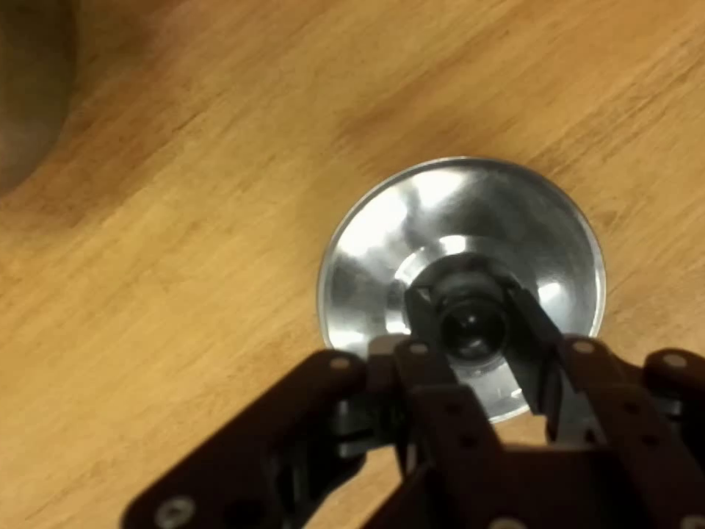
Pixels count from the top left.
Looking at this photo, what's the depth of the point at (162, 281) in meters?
0.215 m
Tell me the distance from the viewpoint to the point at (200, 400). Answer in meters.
0.231 m
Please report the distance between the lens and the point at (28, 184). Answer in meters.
0.205 m
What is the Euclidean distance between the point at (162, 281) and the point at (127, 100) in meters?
0.068 m
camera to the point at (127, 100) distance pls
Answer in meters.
0.195 m
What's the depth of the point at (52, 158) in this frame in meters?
0.202 m
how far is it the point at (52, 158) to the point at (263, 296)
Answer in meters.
0.091 m
